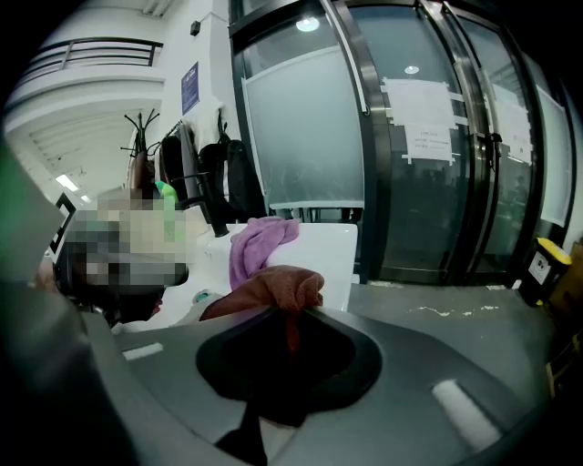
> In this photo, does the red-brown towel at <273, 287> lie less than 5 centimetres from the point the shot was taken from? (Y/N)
N
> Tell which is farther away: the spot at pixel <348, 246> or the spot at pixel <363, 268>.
The spot at pixel <363, 268>
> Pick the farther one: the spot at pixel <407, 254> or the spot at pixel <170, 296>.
The spot at pixel <407, 254>
